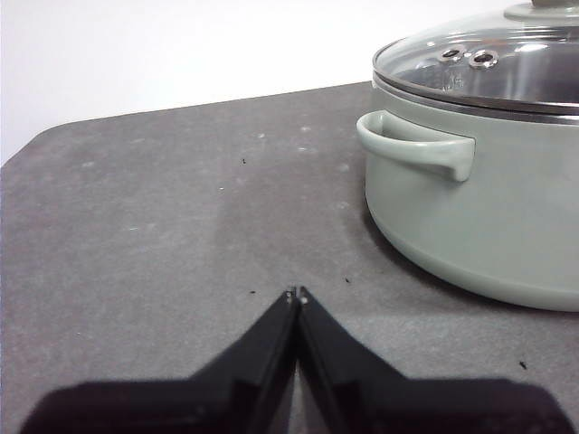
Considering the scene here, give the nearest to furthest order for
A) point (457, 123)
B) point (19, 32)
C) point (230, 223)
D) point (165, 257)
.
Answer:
point (457, 123) < point (165, 257) < point (230, 223) < point (19, 32)

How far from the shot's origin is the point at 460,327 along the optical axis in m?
0.267

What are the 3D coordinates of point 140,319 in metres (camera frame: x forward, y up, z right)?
(0.303, -0.075, -0.114)

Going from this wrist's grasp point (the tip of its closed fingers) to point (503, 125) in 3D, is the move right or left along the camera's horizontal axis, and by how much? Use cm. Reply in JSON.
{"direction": "right", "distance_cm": 10.3}

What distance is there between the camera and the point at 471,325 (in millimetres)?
268

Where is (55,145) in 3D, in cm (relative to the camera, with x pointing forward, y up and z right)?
(64.8, 11.4, -37.7)

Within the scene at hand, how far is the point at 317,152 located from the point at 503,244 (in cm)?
31.1

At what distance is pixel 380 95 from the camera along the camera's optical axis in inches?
11.04

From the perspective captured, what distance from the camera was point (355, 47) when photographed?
74.9 centimetres

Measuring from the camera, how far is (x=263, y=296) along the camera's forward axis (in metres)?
0.312

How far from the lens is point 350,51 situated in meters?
0.752

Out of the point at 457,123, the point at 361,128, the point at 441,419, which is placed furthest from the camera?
the point at 361,128

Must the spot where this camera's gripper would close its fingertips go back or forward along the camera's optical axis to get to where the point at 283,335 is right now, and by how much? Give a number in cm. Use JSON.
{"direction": "back", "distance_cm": 2.3}

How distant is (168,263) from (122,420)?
0.318 m

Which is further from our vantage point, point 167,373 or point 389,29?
point 389,29

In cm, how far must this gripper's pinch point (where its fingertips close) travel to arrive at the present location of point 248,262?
22.7

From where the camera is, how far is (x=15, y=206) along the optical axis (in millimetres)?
480

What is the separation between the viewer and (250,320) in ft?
0.955

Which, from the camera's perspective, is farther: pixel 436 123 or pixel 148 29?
pixel 148 29

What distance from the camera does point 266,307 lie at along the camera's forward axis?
0.300m

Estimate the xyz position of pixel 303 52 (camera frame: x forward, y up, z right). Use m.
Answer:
(0.740, 0.296, 0.013)

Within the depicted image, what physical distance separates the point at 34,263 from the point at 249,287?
21.0cm

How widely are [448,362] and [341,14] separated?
64.4 centimetres

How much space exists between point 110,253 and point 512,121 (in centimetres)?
33.6

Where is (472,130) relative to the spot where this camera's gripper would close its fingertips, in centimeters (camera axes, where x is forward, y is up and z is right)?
(9.4, 7.5, 9.2)

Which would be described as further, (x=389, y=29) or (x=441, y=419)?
(x=389, y=29)

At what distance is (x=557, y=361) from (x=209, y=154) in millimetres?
444
